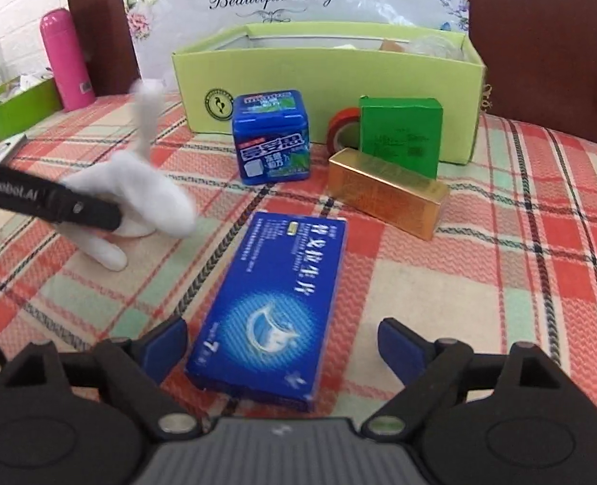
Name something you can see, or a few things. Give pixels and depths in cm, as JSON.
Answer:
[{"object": "flat blue box", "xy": [276, 303], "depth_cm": 16.1}, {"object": "red tape roll", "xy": [340, 124], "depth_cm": 25.8}, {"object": "light green open box", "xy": [328, 69], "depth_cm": 25.5}, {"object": "brown headboard", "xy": [543, 21], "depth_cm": 26.9}, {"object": "pink bottle", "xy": [68, 59], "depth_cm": 45.4}, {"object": "blue cube box", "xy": [271, 138], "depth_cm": 24.2}]

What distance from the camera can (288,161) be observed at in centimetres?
25.6

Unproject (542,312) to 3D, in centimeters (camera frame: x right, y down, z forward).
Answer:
(14.1, 4.1, 16.7)

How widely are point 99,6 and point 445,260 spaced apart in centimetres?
62.6

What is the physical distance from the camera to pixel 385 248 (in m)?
0.213

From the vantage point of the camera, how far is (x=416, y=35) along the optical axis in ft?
1.099

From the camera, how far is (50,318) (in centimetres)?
17.8

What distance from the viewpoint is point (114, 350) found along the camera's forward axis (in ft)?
0.262

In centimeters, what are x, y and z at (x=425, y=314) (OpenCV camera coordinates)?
(6.7, 3.8, 17.6)

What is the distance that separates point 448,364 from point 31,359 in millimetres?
106

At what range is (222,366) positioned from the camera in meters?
0.134

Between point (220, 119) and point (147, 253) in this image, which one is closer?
point (147, 253)

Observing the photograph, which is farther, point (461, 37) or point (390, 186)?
point (461, 37)

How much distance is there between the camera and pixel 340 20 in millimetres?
358

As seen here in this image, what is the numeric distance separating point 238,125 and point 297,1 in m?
0.246

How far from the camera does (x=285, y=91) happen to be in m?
0.262

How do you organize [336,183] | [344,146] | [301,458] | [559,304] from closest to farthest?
[301,458] < [559,304] < [336,183] < [344,146]

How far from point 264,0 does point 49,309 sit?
0.411 meters
